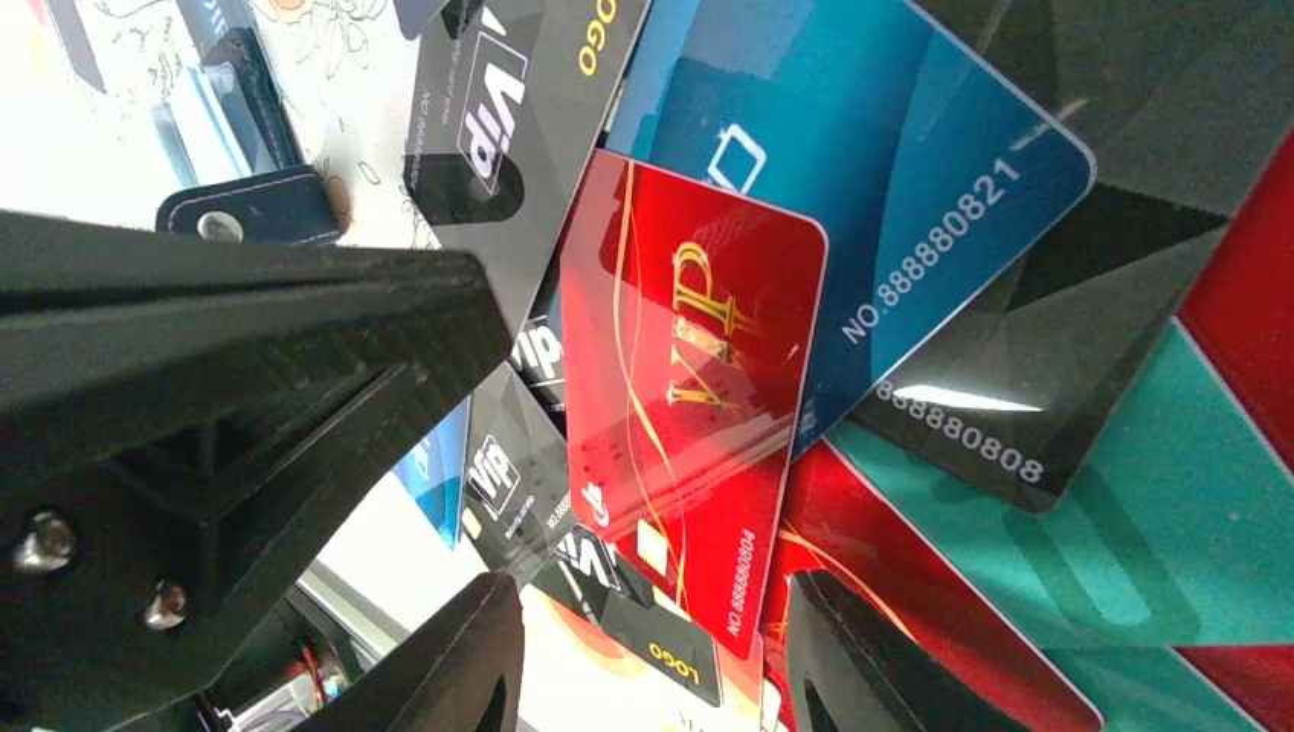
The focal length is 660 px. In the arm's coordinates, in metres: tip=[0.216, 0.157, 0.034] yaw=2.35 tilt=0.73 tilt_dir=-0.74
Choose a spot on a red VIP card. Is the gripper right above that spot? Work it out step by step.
Red VIP card: pixel (693, 263)
Spot straight below the gripper: (749, 531)
Offset right in the picture: about -0.011 m
Offset up in the picture: about 0.044 m
Picture right, in the arm's axes = (cos(yaw), sin(yaw)) = (cos(2.35), sin(2.35)) = (-0.703, 0.711)
Picture up, in the arm's axes = (-sin(yaw), cos(yaw)) = (-0.711, -0.703)
Move = offset right * picture right + offset up * picture up = -0.011 * (-0.703, 0.711) + 0.044 * (-0.711, -0.703) = (-0.024, -0.039) m
Goal = tip + move = (0.216, 0.157) + (-0.024, -0.039) = (0.192, 0.118) m
Distance to move = sqrt((-0.024)^2 + (-0.039)^2) = 0.046 m
Lined up (within 0.02 m)? 0.046 >= 0.02, so no
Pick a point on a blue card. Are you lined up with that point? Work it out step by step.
Blue card: pixel (820, 105)
Spot straight below the gripper: (749, 531)
Offset right in the picture: about 0.008 m
Offset up in the picture: about 0.067 m
Picture right, in the arm's axes = (cos(yaw), sin(yaw)) = (cos(2.35), sin(2.35)) = (-0.703, 0.711)
Picture up, in the arm's axes = (-sin(yaw), cos(yaw)) = (-0.711, -0.703)
Move = offset right * picture right + offset up * picture up = 0.008 * (-0.703, 0.711) + 0.067 * (-0.711, -0.703) = (-0.053, -0.041) m
Goal = tip + move = (0.216, 0.157) + (-0.053, -0.041) = (0.163, 0.116) m
Distance to move = sqrt((-0.053)^2 + (-0.041)^2) = 0.067 m
Lined up (within 0.02 m)? 0.067 >= 0.02, so no
